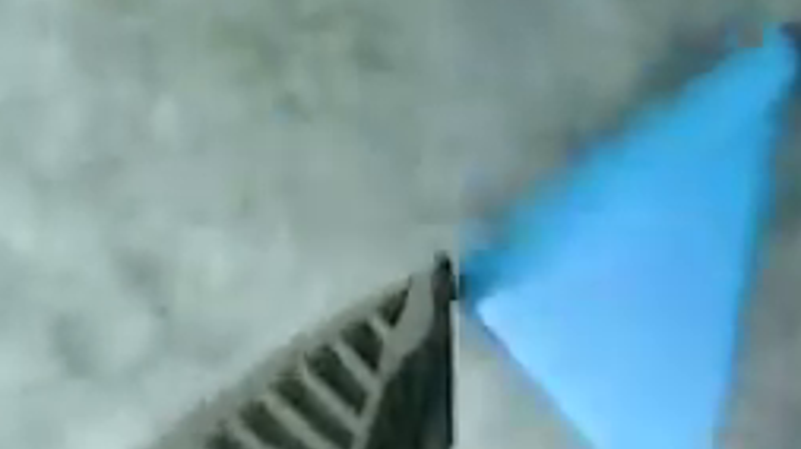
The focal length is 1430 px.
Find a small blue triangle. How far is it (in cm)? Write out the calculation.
Pixel: (615, 279)
Edges: (481, 245), (744, 298)
Apparent size = sqrt((744 - 481)^2 + (298 - 245)^2) = 268 px
Physical size: about 2.3 cm
Depth = focal length * physical size / apparent size = 1430 * 2.3 / 268 = 12.3 cm
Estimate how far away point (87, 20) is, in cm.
11.8
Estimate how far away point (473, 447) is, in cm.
13.6
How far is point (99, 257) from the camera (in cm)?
12.7
